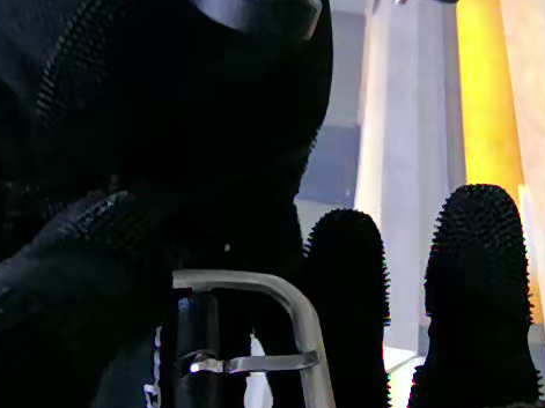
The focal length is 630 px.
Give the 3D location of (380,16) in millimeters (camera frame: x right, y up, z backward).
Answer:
(135, 230, -790)

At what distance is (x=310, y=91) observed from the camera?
0.151m

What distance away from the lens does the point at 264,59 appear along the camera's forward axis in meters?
0.136

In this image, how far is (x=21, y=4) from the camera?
0.353 feet

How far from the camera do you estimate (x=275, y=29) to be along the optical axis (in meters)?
0.081

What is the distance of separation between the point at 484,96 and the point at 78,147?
65.3 cm

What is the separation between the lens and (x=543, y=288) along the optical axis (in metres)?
0.540

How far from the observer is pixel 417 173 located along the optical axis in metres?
0.636

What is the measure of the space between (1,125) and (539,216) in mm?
551

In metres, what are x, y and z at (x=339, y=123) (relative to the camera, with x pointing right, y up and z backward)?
(0.073, 0.085, -0.677)

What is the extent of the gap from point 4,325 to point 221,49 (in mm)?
76

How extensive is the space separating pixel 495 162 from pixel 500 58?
0.162 meters

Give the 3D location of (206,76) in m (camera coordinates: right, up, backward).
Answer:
(-0.013, 0.025, -0.130)

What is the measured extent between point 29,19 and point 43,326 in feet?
0.196

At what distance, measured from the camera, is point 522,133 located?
0.652m

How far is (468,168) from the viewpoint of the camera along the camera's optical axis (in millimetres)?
642

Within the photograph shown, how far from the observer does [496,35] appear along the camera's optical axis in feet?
2.502
